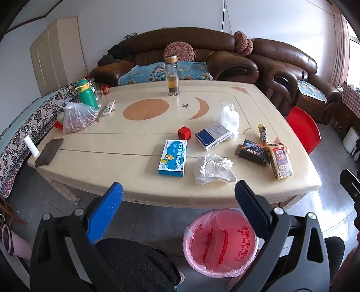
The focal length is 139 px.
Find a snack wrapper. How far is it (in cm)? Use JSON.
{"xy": [262, 133], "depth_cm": 38.8}
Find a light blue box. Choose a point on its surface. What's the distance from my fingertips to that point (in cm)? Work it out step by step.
Where the fingertips would meet: pixel (180, 180), depth ≈ 13.1 cm
Light blue box: pixel (173, 158), depth ≈ 34.5 cm
Ahead = object depth - fingertip depth = 34.5 - 13.1 = 21.4 cm
Right of the fingertips ≈ -1.6 cm
Down from the fingertips ≈ -0.1 cm
Distance = √(ahead² + right² + down²) = √(21.4² + (-1.6)² + (-0.1)²) = 21.5 cm
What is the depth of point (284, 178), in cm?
29.1
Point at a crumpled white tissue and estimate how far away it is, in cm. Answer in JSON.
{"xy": [213, 168], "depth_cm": 30.7}
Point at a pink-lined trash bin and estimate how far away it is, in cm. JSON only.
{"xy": [220, 242], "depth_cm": 53.4}
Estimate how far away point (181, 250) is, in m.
0.542
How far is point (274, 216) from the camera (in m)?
0.060
